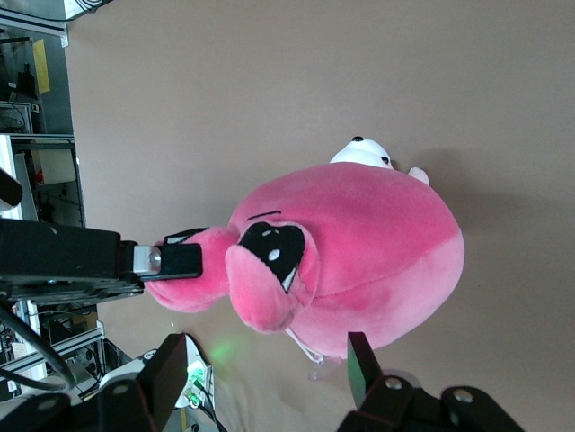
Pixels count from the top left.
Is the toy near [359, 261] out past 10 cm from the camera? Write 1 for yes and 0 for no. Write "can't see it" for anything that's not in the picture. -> 1
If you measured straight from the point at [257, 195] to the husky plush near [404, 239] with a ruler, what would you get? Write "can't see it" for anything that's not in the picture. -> can't see it
